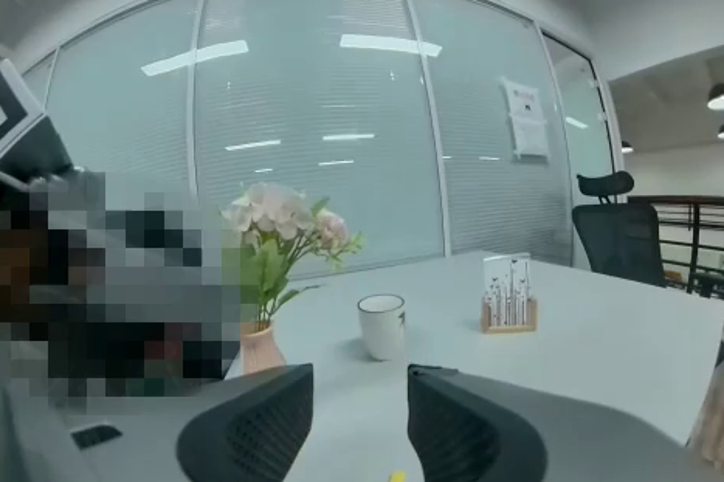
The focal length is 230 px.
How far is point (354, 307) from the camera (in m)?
0.63
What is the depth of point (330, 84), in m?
0.92
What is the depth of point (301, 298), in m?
0.76
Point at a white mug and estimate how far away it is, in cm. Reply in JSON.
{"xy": [382, 326], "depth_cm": 35.1}
